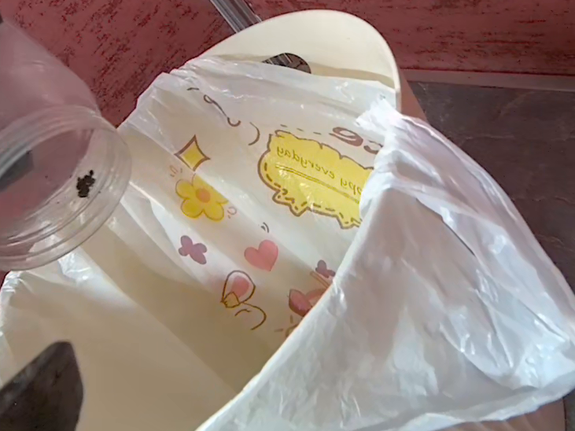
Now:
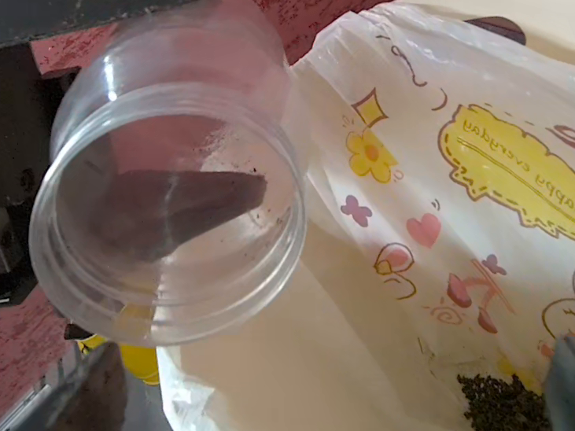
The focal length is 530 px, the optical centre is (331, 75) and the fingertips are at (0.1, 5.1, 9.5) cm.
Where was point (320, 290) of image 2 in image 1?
[176, 340]
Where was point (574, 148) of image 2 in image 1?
[354, 145]
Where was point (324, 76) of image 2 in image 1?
[146, 134]
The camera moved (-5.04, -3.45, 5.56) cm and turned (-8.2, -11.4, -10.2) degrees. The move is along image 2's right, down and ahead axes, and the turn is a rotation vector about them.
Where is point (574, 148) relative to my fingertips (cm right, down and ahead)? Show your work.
Match in image 1: (354, 145)
Lens distortion: small
With the camera's turn undone = (354, 145) rotated by (8.2, 11.4, 10.2) degrees = (455, 82)
Disparity in x = 455 - 574 = -119 px
Pixels from centre = 455 - 331 = 124 px
Depth = (focal length * move right - pixels from centre * move ahead) / disparity = (530 * (-5.04) - 124 * 5.56) / (-119) = (-2671.2 - 689.44) / (-119) = -3360.64 / (-119) = 28.2 cm
Right of the camera: about 12.9 cm
Down from the camera: about 3.6 cm
Offset = (right, down, depth) - fingertips = (12.9, 3.6, 28.2) - (0.1, 5.1, 9.5) = (12.8, -1.5, 18.7) cm
Is that point where the fingertips would close? no
